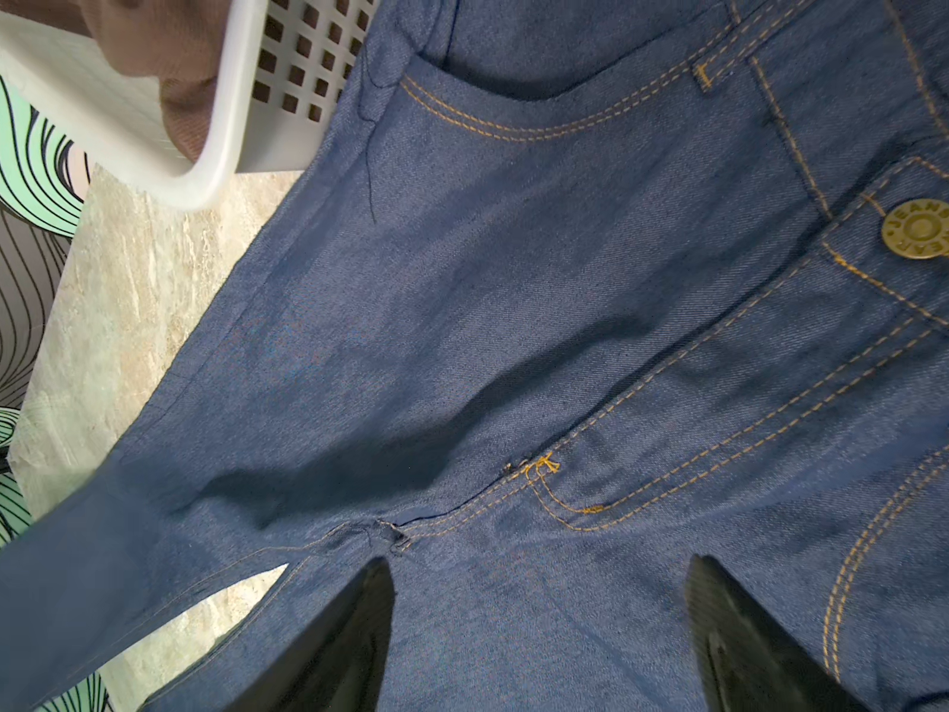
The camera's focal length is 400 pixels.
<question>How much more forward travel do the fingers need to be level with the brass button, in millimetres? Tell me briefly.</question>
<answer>80 millimetres or so.</answer>
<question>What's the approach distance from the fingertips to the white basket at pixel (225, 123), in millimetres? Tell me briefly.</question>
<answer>102 millimetres from the fingertips.</answer>
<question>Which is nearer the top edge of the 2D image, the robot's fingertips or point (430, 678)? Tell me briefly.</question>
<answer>The robot's fingertips are nearer the top of the 2D image than point (430, 678).</answer>
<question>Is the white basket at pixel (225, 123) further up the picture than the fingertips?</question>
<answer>Yes.</answer>
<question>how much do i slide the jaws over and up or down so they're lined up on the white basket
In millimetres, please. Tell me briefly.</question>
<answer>Approximately 113 millimetres left and 93 millimetres up.</answer>
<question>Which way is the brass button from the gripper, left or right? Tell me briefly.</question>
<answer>Right for the brass button.</answer>
